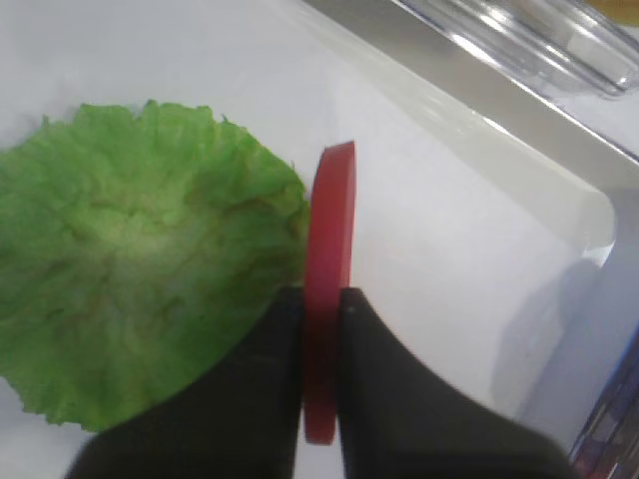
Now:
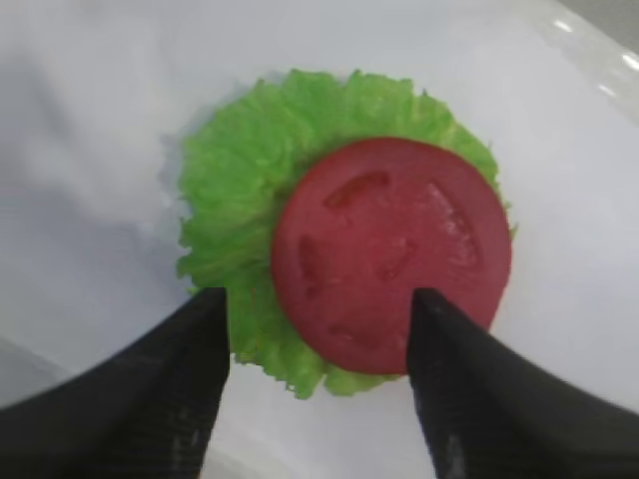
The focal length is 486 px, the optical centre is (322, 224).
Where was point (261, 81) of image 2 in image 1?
[46, 118]
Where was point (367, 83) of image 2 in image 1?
[164, 112]
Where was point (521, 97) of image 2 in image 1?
[335, 118]
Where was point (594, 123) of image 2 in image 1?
[407, 137]
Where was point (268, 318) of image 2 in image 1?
[84, 371]
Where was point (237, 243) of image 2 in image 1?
[38, 294]
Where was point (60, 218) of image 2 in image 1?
out of view
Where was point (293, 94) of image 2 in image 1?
[84, 130]
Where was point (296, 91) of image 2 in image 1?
[86, 126]
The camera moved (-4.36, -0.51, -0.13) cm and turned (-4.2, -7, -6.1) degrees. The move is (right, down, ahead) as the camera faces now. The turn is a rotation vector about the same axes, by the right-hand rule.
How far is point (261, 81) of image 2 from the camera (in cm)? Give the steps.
Match in image 1: (46, 118)
Lens distortion: small
With the camera's turn undone = (46, 118) rotated by (4.2, 7, 6.1) degrees = (129, 62)
Disparity in x = 129 - 261 = -132 px
Pixels from centre = 129 - 322 = -193 px
Depth = (focal length * move right - pixels from centre * move ahead) / disparity = (486 * (-4.36) - (-193) * (-0.13)) / (-132) = (-2118.96 - 25.09) / (-132) = -2144.05 / (-132) = 16.2 cm
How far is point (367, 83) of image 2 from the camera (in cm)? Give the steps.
Match in image 1: (164, 112)
Lens distortion: small
With the camera's turn undone = (164, 112) rotated by (4.2, 7, 6.1) degrees = (239, 65)
Disparity in x = 239 - 367 = -128 px
Pixels from centre = 239 - 322 = -83 px
Depth = (focal length * move right - pixels from centre * move ahead) / disparity = (486 * (-4.36) - (-83) * (-0.13)) / (-128) = (-2118.96 - 10.79) / (-128) = -2129.75 / (-128) = 16.6 cm
